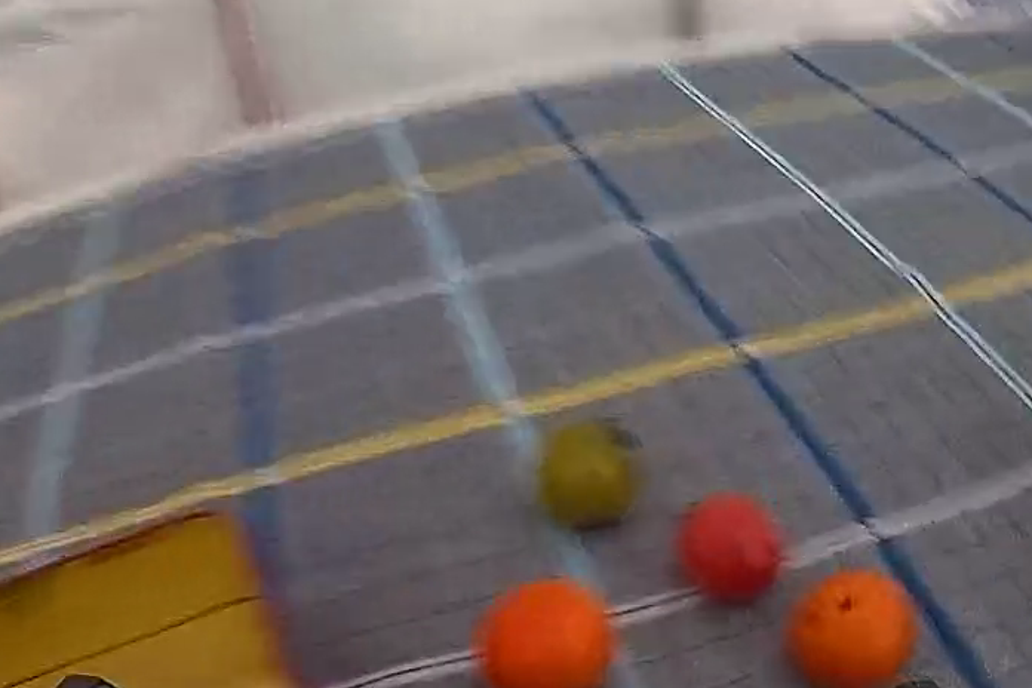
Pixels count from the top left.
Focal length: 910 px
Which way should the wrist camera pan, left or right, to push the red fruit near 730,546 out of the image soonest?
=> left
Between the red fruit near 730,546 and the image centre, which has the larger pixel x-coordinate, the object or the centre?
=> the object
